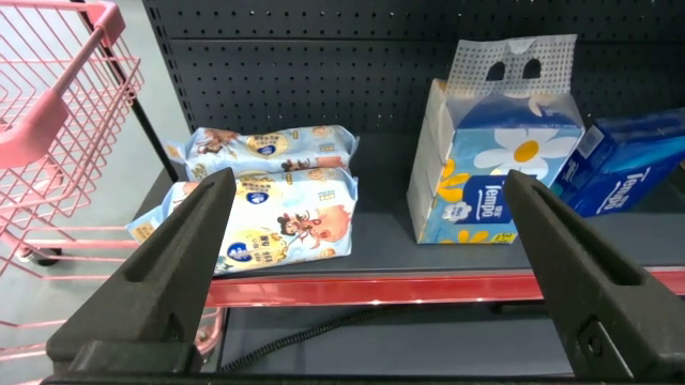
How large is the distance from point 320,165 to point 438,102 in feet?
0.53

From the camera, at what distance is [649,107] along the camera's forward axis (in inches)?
24.79

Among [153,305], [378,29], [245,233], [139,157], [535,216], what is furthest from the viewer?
[139,157]

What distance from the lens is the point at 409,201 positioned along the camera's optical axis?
52.3 cm

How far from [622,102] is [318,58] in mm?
534

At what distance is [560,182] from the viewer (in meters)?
0.49

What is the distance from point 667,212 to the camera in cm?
55.0

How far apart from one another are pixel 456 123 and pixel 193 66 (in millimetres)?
423

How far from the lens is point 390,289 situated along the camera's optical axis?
455 millimetres

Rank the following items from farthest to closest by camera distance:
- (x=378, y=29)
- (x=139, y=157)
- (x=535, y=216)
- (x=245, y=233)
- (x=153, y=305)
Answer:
(x=139, y=157), (x=378, y=29), (x=245, y=233), (x=535, y=216), (x=153, y=305)

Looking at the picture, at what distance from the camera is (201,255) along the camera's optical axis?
10.0 centimetres

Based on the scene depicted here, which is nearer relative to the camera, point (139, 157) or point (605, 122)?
point (605, 122)

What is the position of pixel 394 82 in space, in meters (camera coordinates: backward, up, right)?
(-0.569, 0.178, 0.081)

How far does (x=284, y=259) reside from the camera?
0.43 m

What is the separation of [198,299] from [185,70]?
551mm

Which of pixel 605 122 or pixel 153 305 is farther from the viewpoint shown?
pixel 605 122

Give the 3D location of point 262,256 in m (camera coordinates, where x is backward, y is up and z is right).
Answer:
(-0.416, -0.075, -0.096)

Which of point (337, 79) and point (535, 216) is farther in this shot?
point (337, 79)

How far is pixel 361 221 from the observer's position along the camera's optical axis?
50.2 centimetres

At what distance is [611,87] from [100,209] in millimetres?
1342

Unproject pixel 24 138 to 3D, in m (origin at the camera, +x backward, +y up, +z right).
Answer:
(-0.302, 0.047, -0.277)

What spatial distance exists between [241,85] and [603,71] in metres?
0.59

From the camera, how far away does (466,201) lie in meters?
0.42
